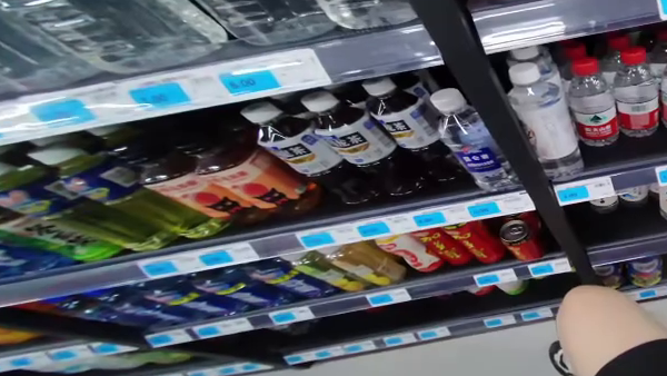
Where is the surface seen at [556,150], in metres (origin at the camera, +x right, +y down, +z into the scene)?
(0.217, -0.047, 0.364)

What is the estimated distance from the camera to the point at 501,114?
12.47 inches

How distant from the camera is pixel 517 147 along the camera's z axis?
1.179 feet

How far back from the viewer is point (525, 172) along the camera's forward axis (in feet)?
1.29

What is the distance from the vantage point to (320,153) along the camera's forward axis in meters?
0.52

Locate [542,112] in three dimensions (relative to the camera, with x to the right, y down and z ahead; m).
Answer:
(0.181, -0.096, 0.329)

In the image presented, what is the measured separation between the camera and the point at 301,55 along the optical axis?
0.34 m

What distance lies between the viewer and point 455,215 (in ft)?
1.69

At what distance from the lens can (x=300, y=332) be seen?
145.7cm

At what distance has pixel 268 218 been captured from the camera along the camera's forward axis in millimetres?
716

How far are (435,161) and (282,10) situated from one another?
276 millimetres

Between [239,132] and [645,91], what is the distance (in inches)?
22.77

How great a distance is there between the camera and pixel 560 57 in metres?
0.39

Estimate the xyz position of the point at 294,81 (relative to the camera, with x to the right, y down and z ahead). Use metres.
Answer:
(-0.034, -0.115, 0.356)

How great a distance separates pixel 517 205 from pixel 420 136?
0.17m
